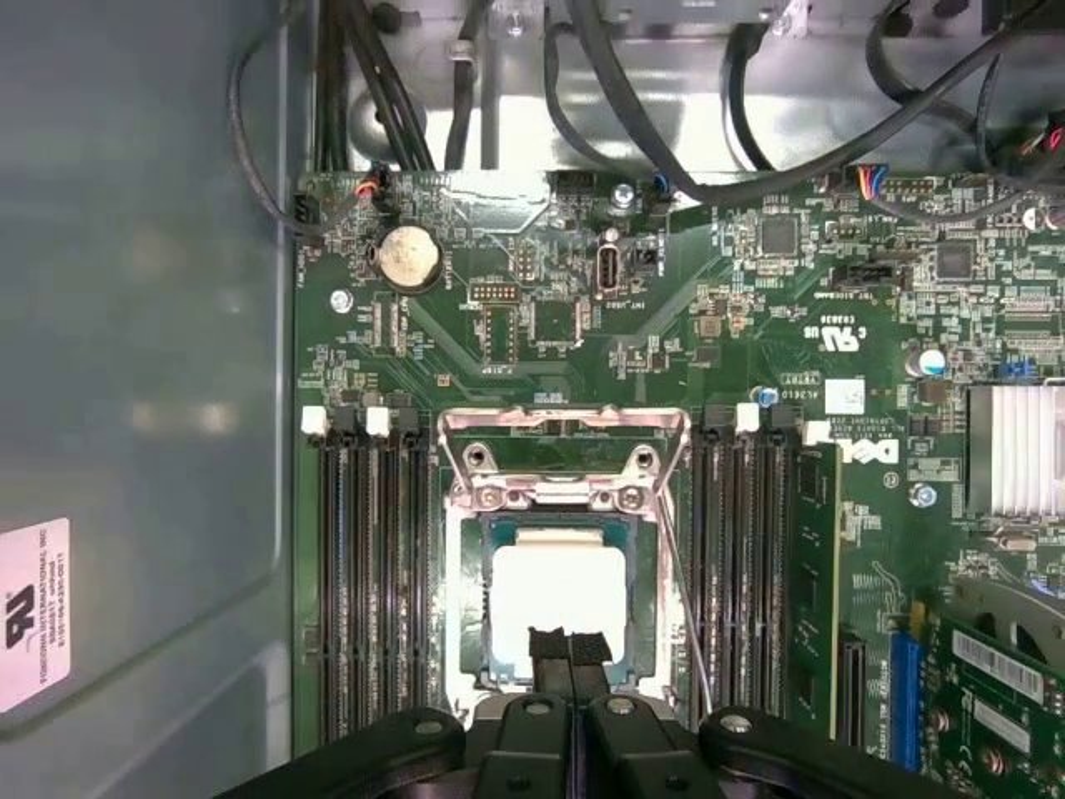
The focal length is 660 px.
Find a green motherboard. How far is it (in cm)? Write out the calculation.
Position in the image: (559, 373)
Edges: (295, 481), (998, 485)
Size in the image = √((998 − 295)² + (485 − 481)²) = 703 px
True size ≈ 23.2 cm
Depth = focal length × true size / size in the image = 660 × 23.2 / 703 = 21.8 cm
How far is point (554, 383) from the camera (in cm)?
22.3
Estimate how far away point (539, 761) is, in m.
0.094
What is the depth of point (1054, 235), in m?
0.217
